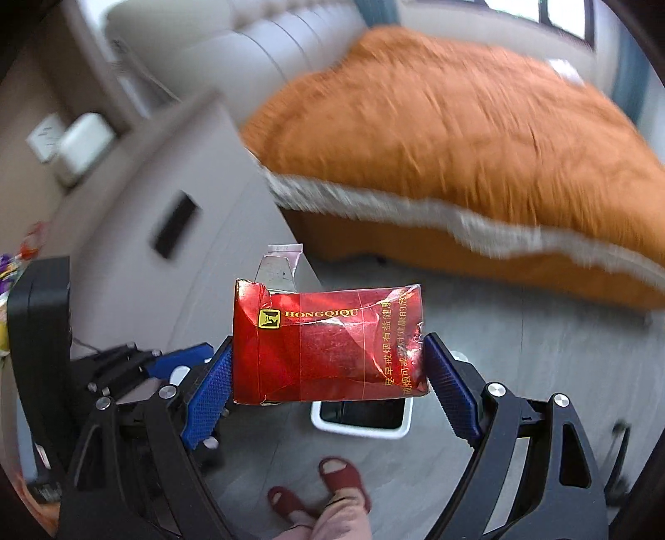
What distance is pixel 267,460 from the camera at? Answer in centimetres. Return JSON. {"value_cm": 69.1}
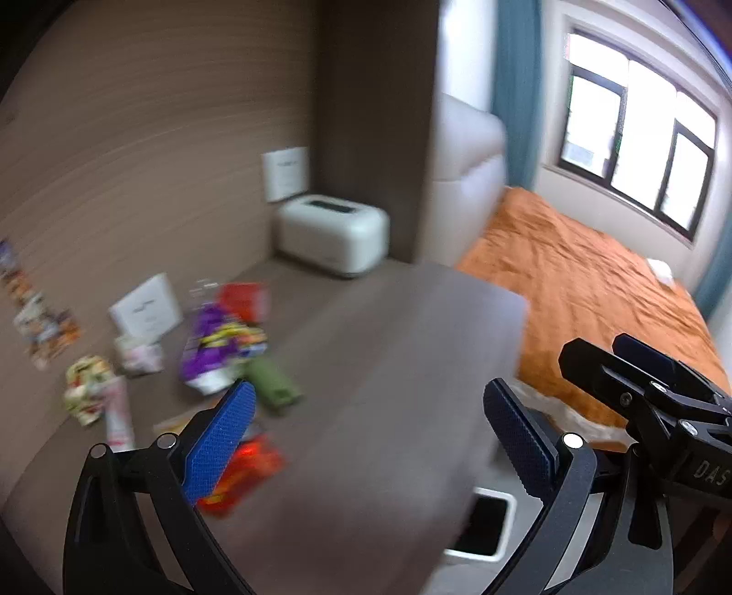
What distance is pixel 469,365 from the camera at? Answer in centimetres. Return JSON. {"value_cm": 32.6}
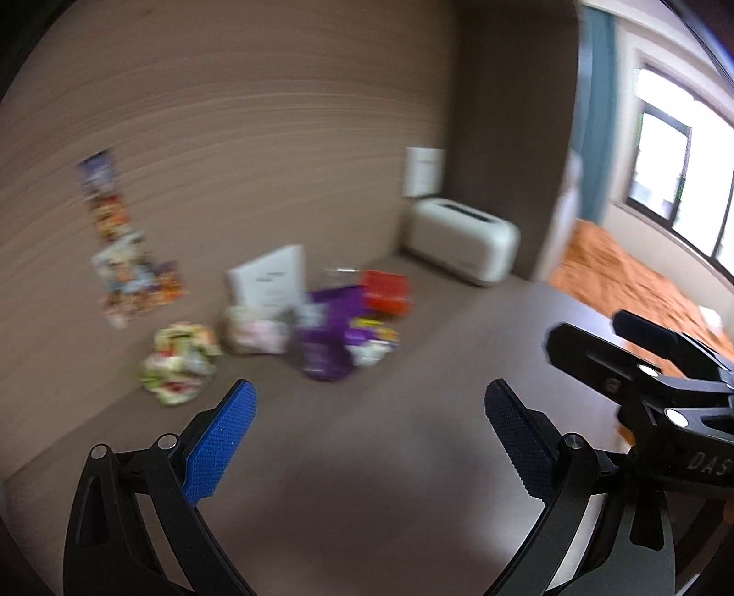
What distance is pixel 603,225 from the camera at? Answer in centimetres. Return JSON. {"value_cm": 161.9}
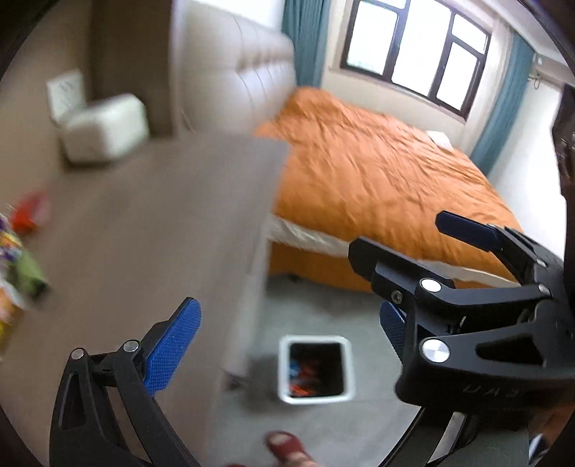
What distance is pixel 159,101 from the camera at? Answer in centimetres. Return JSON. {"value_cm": 27.1}
